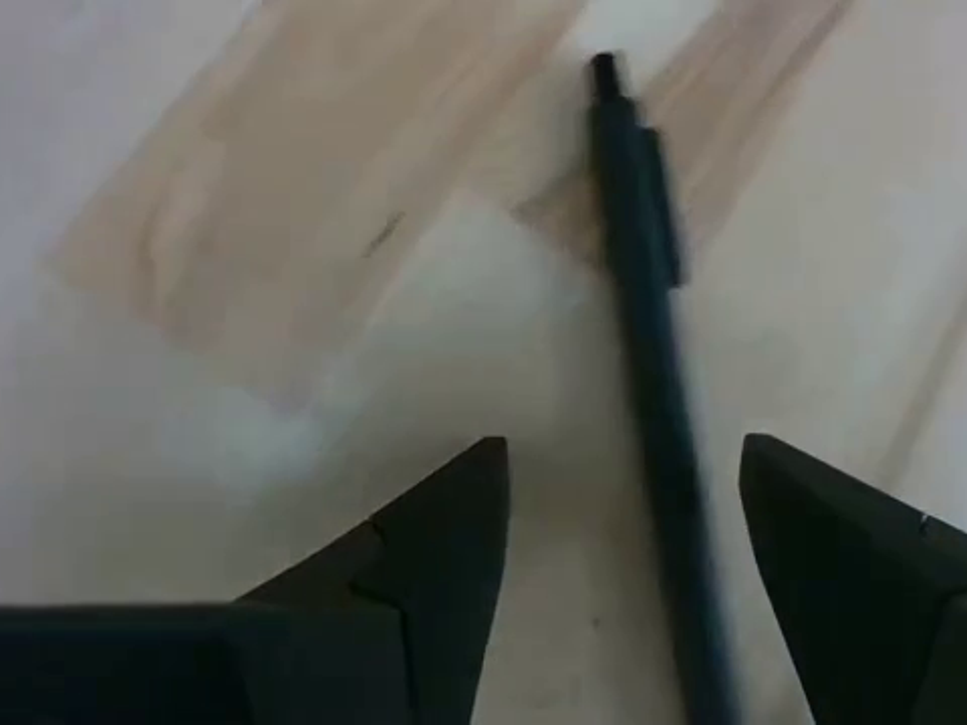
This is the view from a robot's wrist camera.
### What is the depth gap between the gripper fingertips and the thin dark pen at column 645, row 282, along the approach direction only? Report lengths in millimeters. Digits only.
17

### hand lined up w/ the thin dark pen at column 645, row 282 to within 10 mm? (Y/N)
N

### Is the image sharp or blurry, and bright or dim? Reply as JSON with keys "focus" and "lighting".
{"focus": "blurry", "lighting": "dim"}

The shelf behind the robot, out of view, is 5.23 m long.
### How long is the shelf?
The shelf is 5.23 m long.

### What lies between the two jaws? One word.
Pen

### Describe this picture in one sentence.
A dark pen lies on a pale wood-grain surface between the two black jaws of a gripper.

